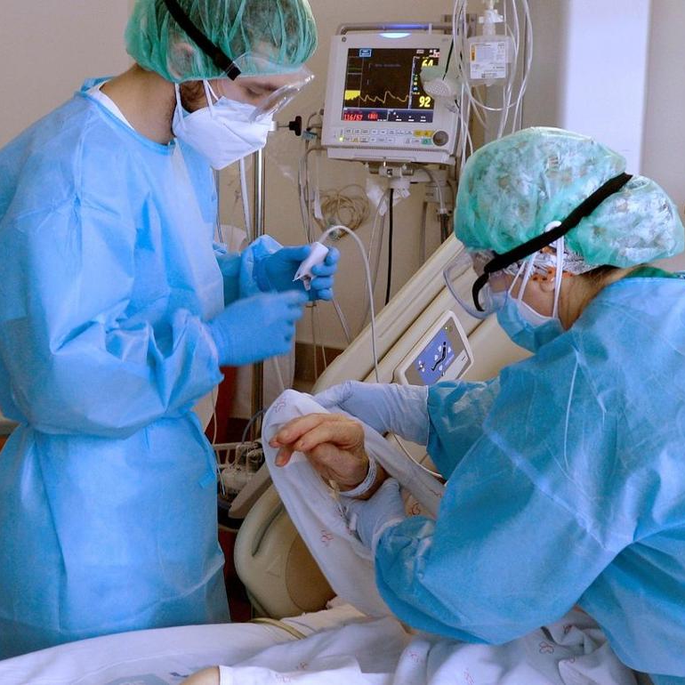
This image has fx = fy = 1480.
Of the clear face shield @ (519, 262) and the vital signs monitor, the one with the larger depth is the vital signs monitor.
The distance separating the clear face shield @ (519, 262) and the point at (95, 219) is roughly 1.8 ft.
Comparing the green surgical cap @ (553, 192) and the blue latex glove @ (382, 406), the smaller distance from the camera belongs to the green surgical cap.
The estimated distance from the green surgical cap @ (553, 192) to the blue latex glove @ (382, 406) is 1.7 ft.
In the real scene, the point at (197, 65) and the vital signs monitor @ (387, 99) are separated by 3.5 ft, point to point.
